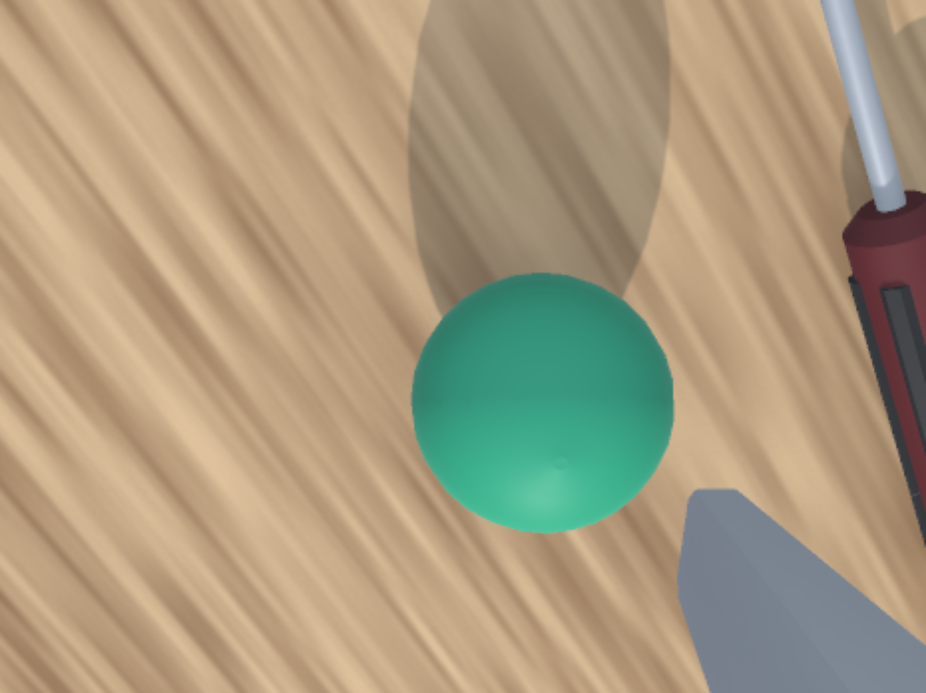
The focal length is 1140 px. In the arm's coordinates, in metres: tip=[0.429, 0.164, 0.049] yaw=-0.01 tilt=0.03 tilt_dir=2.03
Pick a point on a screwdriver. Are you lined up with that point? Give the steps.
Screwdriver: at (919, 329)
Going straight down, the gripper lands at: (294, 259)
Gap right in the image ≈ 0.097 m
Gap up in the image ≈ -0.006 m
Image right, in the arm's axes = (cos(yaw), sin(yaw)) = (cos(-0.01), sin(-0.01)) = (1.000, -0.010)
Image up, in the arm's axes = (-sin(yaw), cos(yaw)) = (0.010, 1.000)
Move = gap right * image right + gap up * image up = 0.097 * (1.000, -0.010) + (-0.006) * (0.010, 1.000) = (0.097, -0.007) m
Goal = tip + move = (0.429, 0.164) + (0.097, -0.007) = (0.526, 0.157) m
Distance to move = sqrt(0.097^2 + (-0.007)^2) = 0.097 m
Lined up (within 0.02 m)? 0.097 >= 0.02, so no
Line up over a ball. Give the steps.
Ball: at (542, 403)
Going straight down, the gripper lands at: (294, 259)
Gap right in the image ≈ 0.036 m
Gap up in the image ≈ -0.008 m
Image right, in the arm's axes = (cos(yaw), sin(yaw)) = (cos(-0.01), sin(-0.01)) = (1.000, -0.010)
Image up, in the arm's axes = (-sin(yaw), cos(yaw)) = (0.010, 1.000)
Move = gap right * image right + gap up * image up = 0.036 * (1.000, -0.010) + (-0.008) * (0.010, 1.000) = (0.036, -0.008) m
Goal = tip + move = (0.429, 0.164) + (0.036, -0.008) = (0.465, 0.156) m
Distance to move = sqrt(0.036^2 + (-0.008)^2) = 0.037 m
Lined up to begin with (within 0.02 m)? 0.037 >= 0.02, so no
